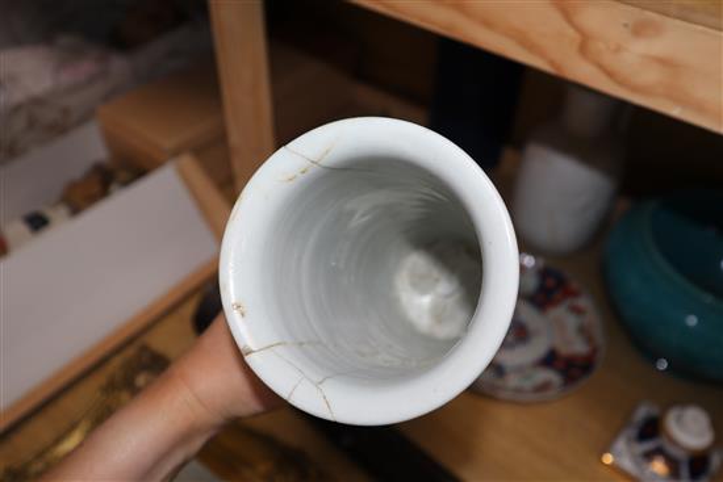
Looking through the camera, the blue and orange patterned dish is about 99.8 centimeters away.
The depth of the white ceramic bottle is 99.1 centimeters.
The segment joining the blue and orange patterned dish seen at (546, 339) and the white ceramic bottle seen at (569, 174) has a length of 17.3 centimeters.
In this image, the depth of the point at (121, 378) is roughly 100.3 centimeters.
